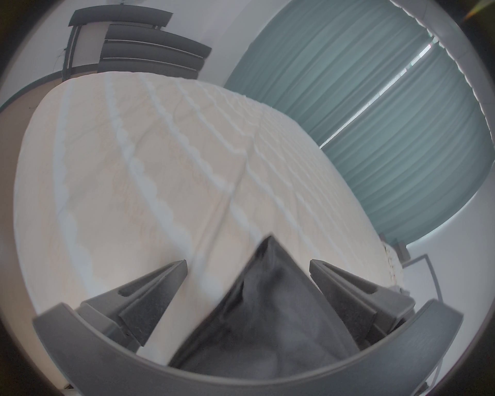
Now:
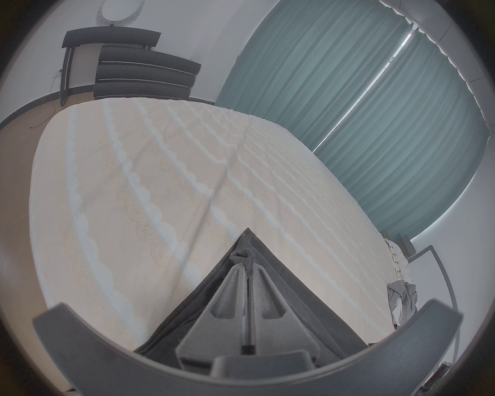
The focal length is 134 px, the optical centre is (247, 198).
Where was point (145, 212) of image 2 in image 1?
[151, 211]
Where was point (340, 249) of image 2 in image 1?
[348, 253]
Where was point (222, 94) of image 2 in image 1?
[230, 80]
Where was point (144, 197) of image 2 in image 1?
[150, 190]
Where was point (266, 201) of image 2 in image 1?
[285, 199]
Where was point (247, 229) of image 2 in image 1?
[270, 233]
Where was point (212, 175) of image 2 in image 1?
[230, 166]
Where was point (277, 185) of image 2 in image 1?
[293, 182]
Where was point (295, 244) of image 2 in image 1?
[311, 248]
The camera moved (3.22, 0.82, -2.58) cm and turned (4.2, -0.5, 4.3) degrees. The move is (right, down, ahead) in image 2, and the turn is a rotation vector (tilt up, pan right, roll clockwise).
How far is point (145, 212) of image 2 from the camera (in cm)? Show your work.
Same point in image 1: (151, 211)
Lens distortion: too large to triangulate
Depth by eye ≈ 12.4 cm
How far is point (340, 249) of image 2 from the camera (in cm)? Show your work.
Same point in image 1: (348, 253)
Lens distortion: too large to triangulate
Depth by eye ≈ 30.2 cm
